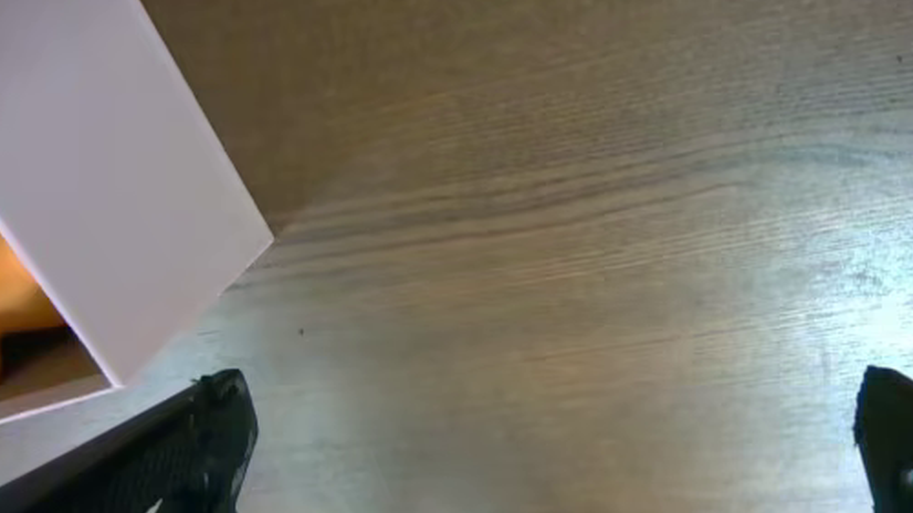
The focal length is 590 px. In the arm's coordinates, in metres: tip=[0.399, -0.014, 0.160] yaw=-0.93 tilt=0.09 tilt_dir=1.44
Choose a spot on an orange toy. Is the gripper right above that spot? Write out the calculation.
Orange toy: pixel (8, 307)
Spot straight below the gripper: (567, 124)
Gap right in the image ≈ -0.218 m
Gap up in the image ≈ -0.062 m
Image right, in the arm's axes = (cos(yaw), sin(yaw)) = (cos(-0.93), sin(-0.93)) = (0.598, -0.802)
Image up, in the arm's axes = (-sin(yaw), cos(yaw)) = (0.802, 0.598)
Move = gap right × image right + gap up × image up = -0.218 × (0.598, -0.802) + (-0.062) × (0.802, 0.598) = (-0.180, 0.138) m
Target = tip + move = (0.399, -0.014) + (-0.180, 0.138) = (0.219, 0.124) m
Distance to move = √((-0.180)² + 0.138²) = 0.227 m
Lined up (within 0.02 m)? 0.227 ≥ 0.02, so no
